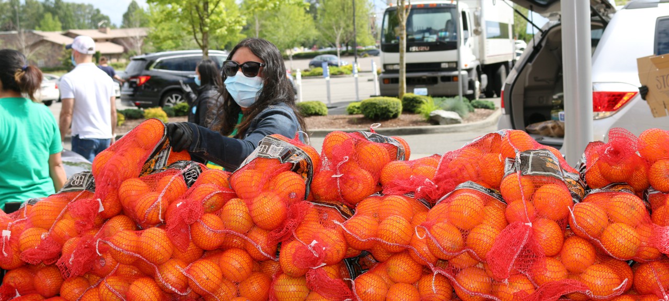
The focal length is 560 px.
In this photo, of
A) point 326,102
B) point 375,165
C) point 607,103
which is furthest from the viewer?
point 326,102

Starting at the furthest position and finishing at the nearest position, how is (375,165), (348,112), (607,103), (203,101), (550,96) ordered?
(348,112), (550,96), (203,101), (607,103), (375,165)

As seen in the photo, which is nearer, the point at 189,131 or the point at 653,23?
the point at 189,131

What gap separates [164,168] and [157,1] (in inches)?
551

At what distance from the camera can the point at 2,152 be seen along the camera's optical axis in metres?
3.97

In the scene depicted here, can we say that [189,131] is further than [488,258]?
Yes

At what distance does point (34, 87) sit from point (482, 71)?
1681 cm

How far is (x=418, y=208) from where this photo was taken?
77.7 inches

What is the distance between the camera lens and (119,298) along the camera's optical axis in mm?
1945

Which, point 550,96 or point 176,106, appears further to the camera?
point 176,106

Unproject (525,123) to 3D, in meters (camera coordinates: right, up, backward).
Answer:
(2.58, 0.36, -7.60)

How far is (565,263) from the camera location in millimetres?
1721

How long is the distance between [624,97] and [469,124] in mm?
7801

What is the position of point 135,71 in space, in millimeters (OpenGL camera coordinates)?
(-6049, 2400, -17109)

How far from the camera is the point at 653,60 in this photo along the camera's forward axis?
313 centimetres

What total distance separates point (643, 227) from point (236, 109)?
2.43 metres

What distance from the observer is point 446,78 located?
53.6 ft

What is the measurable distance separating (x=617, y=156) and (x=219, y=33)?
52.2 ft

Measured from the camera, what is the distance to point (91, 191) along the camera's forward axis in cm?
217

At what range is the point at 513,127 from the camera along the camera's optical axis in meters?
7.11

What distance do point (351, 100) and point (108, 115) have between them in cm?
1494

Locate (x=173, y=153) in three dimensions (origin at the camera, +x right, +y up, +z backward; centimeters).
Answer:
(-68, -1, -236)

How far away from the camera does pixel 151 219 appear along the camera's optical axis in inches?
77.6
